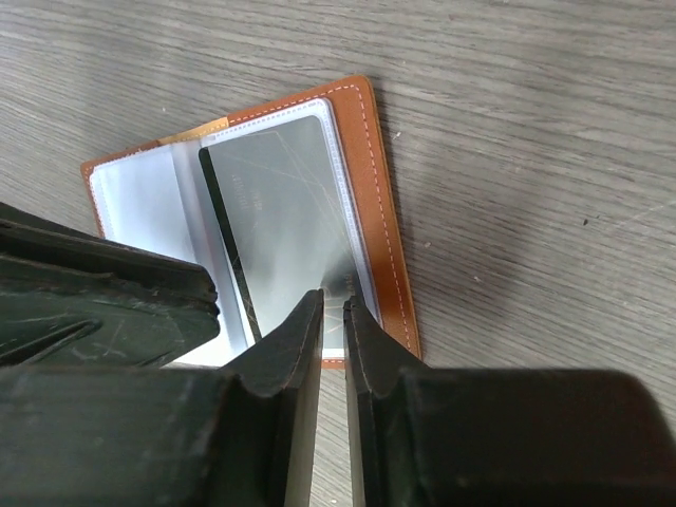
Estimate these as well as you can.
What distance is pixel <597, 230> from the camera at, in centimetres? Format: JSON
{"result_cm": 11.5}

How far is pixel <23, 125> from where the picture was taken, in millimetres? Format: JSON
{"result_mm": 225}

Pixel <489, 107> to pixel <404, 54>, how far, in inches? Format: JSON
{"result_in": 1.2}

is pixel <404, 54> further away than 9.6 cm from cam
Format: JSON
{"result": true}

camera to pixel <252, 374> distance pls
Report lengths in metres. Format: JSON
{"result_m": 0.076}

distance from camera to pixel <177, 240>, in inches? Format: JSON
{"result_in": 6.8}

